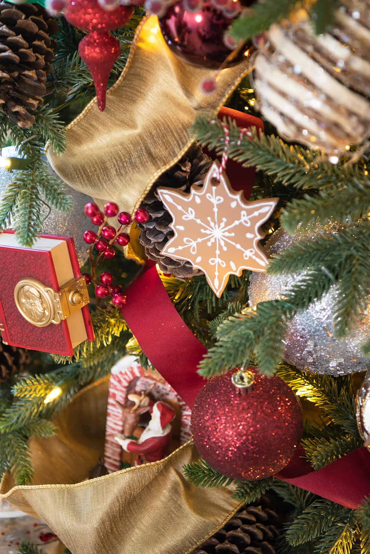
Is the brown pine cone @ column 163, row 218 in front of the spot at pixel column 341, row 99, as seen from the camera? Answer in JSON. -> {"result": false}
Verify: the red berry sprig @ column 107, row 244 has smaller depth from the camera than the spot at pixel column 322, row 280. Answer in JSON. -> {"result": false}
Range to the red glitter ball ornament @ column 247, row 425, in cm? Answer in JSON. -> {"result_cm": 49.3}
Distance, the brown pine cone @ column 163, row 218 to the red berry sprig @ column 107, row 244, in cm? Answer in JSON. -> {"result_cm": 5.0}
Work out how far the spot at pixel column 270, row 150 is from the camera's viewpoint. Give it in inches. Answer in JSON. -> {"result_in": 17.7}
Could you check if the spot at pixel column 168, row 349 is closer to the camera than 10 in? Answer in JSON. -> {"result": false}
